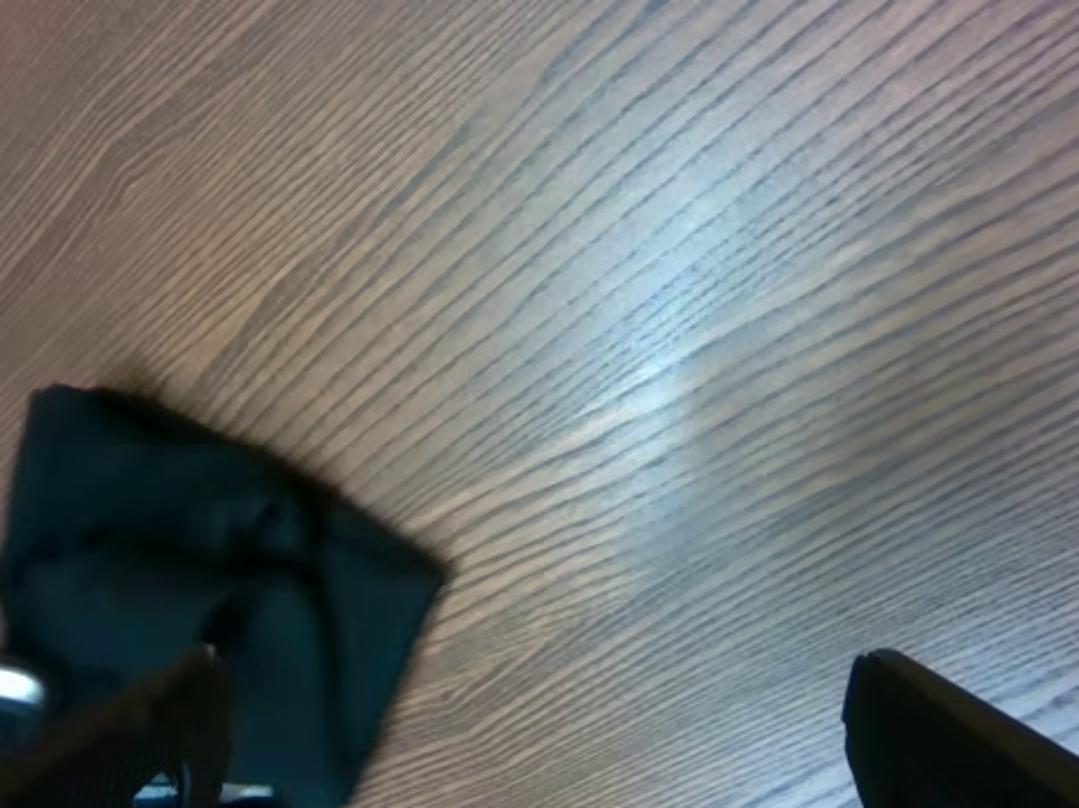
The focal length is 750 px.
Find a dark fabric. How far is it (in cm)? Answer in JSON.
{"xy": [181, 545], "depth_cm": 34.5}
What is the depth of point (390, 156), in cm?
30.5
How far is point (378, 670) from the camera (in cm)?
33.8
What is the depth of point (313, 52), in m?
0.309
